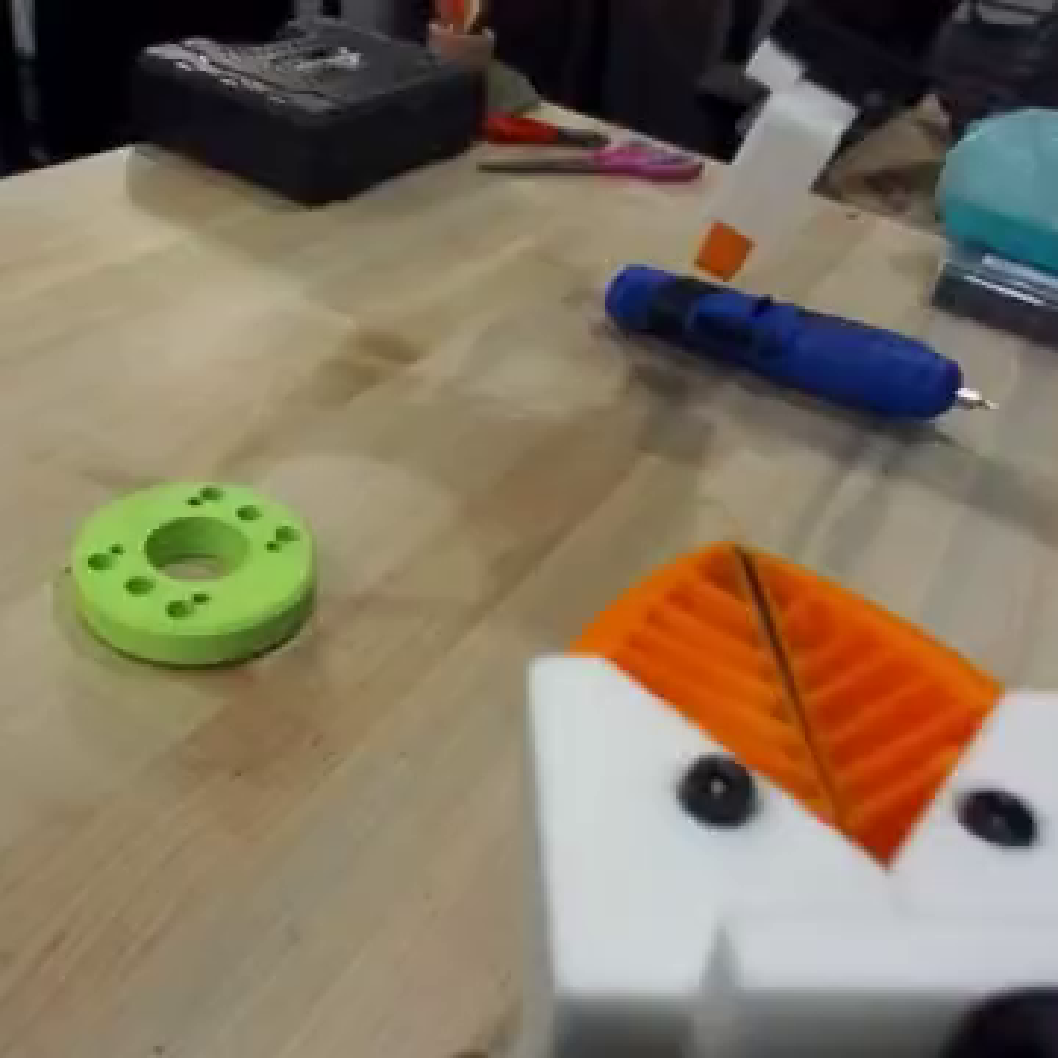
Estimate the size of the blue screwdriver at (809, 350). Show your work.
Physical size ≈ 23.5 cm
Opposite edges: (608, 288), (993, 407)
Apparent size = √((993 − 608)² + (407 − 288)²) = 403 px
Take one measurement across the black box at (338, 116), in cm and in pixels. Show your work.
Physical size ≈ 23.6 cm
Opposite edges: (142, 57), (454, 152)
Apparent size = √((454 − 142)² + (152 − 57)²) = 326 px
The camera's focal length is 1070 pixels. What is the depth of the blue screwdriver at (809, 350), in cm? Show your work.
Distance = focal length × physical size / apparent size = 1070 × 23.5 / 403 = 62.4 cm
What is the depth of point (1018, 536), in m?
0.540
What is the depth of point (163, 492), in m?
0.422
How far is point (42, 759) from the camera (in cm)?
33.8
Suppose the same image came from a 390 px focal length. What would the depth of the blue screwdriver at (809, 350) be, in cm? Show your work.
Distance = focal length × physical size / apparent size = 390 × 23.5 / 403 = 22.7 cm
